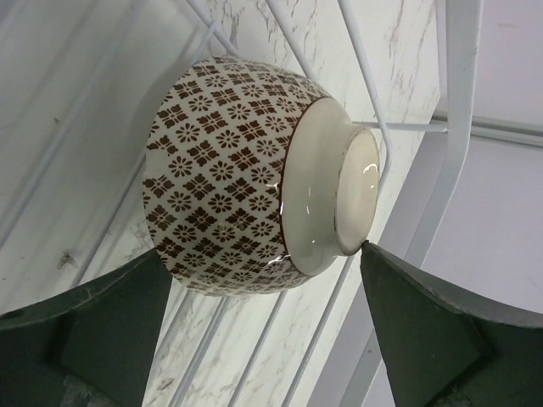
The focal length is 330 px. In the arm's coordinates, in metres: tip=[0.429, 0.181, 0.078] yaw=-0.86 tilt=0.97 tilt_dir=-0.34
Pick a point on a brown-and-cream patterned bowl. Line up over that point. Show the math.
Brown-and-cream patterned bowl: pixel (260, 177)
Going straight down, the gripper lands at: (265, 250)
Gap right in the image ≈ -0.023 m
Gap up in the image ≈ 0.046 m
Image right, in the arm's axes = (cos(yaw), sin(yaw)) = (cos(-0.86), sin(-0.86)) = (0.652, -0.758)
Image up, in the arm's axes = (-sin(yaw), cos(yaw)) = (0.758, 0.652)
Move = gap right * image right + gap up * image up = -0.023 * (0.652, -0.758) + 0.046 * (0.758, 0.652) = (0.020, 0.047) m
New position = tip + move = (0.429, 0.181) + (0.020, 0.047) = (0.449, 0.228) m
Distance to move = sqrt(0.020^2 + 0.047^2) = 0.051 m
Lined up to begin with (within 0.02 m)? 0.051 >= 0.02, so no
